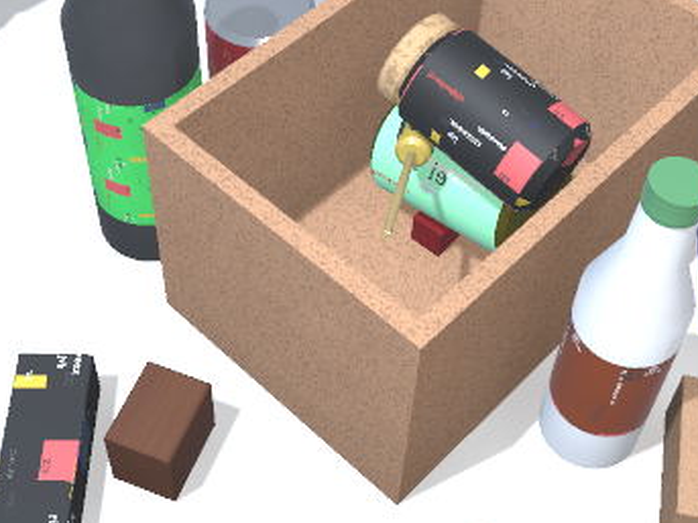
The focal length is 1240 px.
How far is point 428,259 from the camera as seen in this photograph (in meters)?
0.83

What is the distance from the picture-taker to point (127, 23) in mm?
661

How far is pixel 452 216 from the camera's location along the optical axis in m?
0.76

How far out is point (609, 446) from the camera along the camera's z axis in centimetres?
72.3

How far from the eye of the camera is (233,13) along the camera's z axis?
806mm

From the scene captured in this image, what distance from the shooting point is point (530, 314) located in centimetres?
70.0
